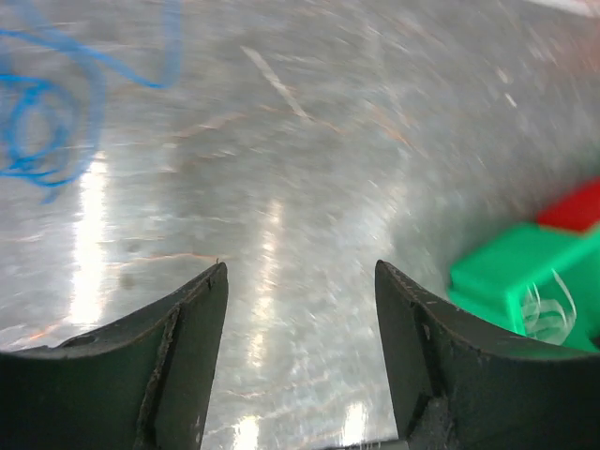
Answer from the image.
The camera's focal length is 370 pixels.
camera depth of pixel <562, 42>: 14.3 in
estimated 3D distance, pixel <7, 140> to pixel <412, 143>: 11.5 in
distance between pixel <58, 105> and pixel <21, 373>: 9.2 in
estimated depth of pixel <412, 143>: 12.6 in
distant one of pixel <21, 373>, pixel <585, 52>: Pixel <585, 52>
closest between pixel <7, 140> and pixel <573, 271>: Pixel <7, 140>
